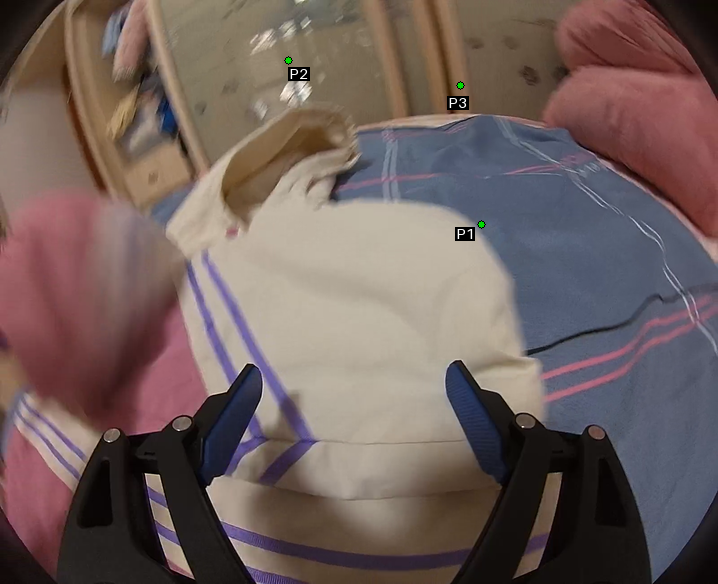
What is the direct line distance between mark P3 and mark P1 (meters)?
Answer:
0.749 metres.
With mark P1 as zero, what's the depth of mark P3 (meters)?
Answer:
0.395 metres.
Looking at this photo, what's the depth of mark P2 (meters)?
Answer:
0.624 metres.
